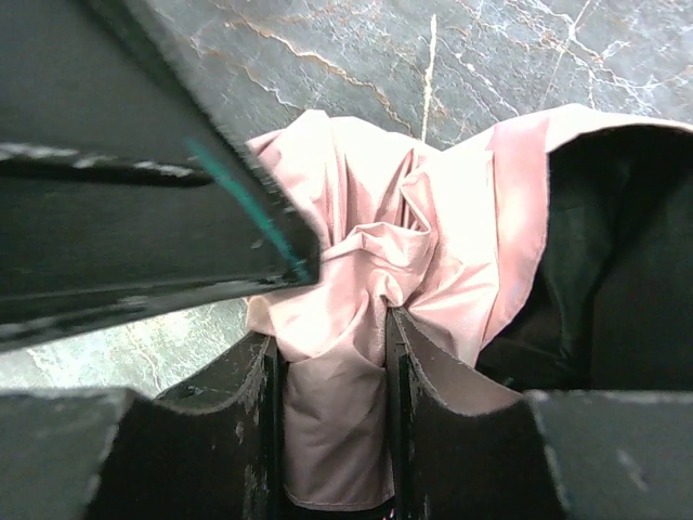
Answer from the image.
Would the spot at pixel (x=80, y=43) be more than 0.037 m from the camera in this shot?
Yes.
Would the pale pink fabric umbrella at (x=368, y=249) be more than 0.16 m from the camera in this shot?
No.
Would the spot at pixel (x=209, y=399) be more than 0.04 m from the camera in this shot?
Yes.
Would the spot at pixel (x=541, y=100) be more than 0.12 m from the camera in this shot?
Yes.
